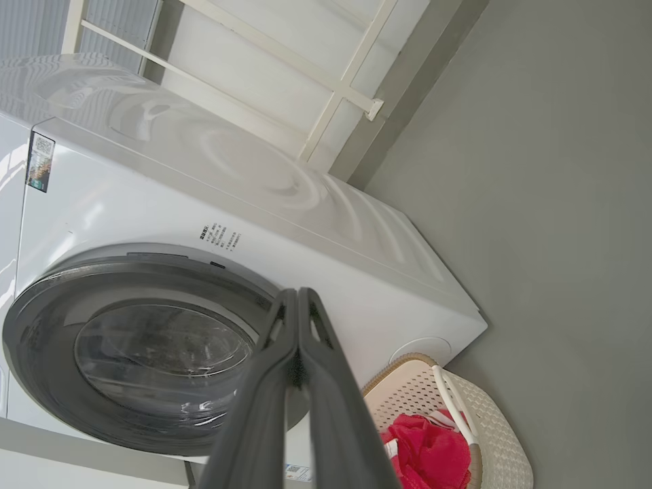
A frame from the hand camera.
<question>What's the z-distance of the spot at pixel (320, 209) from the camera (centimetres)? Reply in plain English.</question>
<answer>The camera is separated from the spot at pixel (320, 209) by 61.2 centimetres.</answer>
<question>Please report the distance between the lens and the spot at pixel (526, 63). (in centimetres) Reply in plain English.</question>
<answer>The distance from the camera to the spot at pixel (526, 63) is 81.6 centimetres.</answer>
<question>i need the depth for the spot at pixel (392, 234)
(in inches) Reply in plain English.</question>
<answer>From the lens, the spot at pixel (392, 234) is about 28.7 inches away.</answer>
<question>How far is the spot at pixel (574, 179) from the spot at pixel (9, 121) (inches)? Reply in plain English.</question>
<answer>Measured point to point, the spot at pixel (574, 179) and the spot at pixel (9, 121) are 30.9 inches apart.</answer>
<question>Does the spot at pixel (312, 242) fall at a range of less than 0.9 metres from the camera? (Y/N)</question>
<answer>Y</answer>
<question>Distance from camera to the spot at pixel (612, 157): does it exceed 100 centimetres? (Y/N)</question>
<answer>N</answer>
